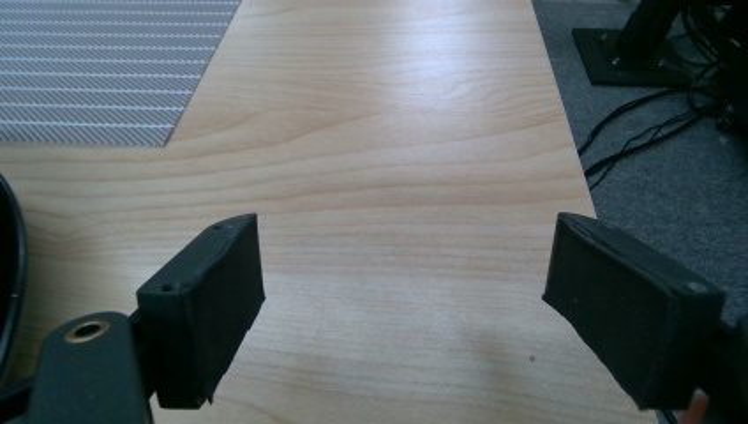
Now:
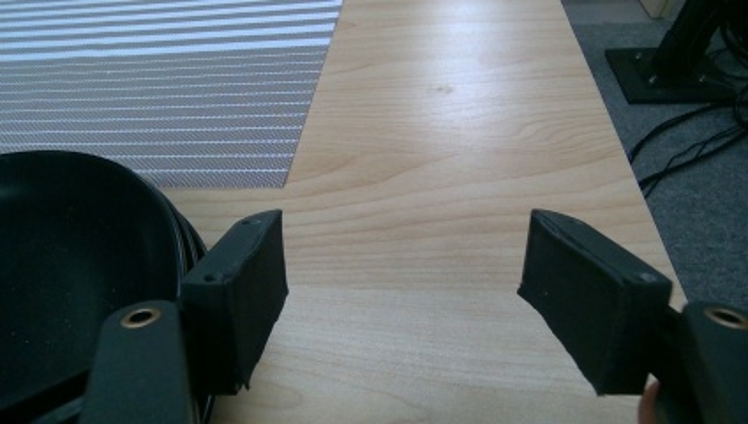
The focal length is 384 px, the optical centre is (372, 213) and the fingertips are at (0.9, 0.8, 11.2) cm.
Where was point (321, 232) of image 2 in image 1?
[202, 201]
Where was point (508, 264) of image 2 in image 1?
[422, 244]
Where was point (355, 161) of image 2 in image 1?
[256, 118]
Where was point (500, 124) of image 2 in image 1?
[430, 81]
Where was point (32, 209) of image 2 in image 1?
out of view
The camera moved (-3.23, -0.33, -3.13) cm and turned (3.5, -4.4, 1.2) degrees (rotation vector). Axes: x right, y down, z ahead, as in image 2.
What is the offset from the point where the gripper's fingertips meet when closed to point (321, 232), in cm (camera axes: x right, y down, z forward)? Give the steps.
Same point in image 1: (202, 201)
Lens distortion: small
Without the rotation = (202, 201) rotated by (-3.5, 4.4, -1.2) degrees = (236, 228)
Shift in x = 236 − 321 = -85 px
Pixels from centre = 236 − 372 = -136 px
Depth = (focal length × move right − pixels from centre × move ahead) ÷ shift = (384 × (-3.23) − (-136) × (-3.13)) ÷ (-85) = (-1240.32 − 425.68) ÷ (-85) = -1666 ÷ (-85) = 19.6 cm
Right of the camera = (x − centre x) × depth ÷ focal length = (321 − 372) × 19.6 ÷ 384 = -2.6 cm
Down from the camera = (y − centre y) × depth ÷ focal length = (232 − 213) × 19.6 ÷ 384 = 1.0 cm
Offset = (right, down, depth) − fingertips = (-2.6, 1.0, 19.6) − (0.9, 0.8, 11.2) = (-3.5, 0.2, 8.4) cm
If I closed now, would that point be between the fingertips? no
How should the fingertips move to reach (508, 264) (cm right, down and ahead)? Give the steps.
Same point in image 1: (422, 244)
Lens distortion: small
Without the rotation = (422, 244) rotated by (-3.5, 4.4, -1.2) degrees = (454, 267)
Shift in x = 454 − 508 = -54 px
Pixels from centre = 454 − 372 = 82 px
Depth = (focal length × move right − pixels from centre × move ahead) ÷ shift = (384 × (-3.23) − 82 × (-3.13)) ÷ (-54) = (-1240.32 − (-256.66)) ÷ (-54) = -983.66 ÷ (-54) = 18.2 cm
Right of the camera = (x − centre x) × depth ÷ focal length = (508 − 372) × 18.2 ÷ 384 = 6.4 cm
Down from the camera = (y − centre y) × depth ÷ focal length = (264 − 213) × 18.2 ÷ 384 = 2.4 cm
Offset = (right, down, depth) − fingertips = (6.4, 2.4, 18.2) − (0.9, 0.8, 11.2) = (5.5, 1.6, 7.0) cm
If I closed now, would that point be between the fingertips? no
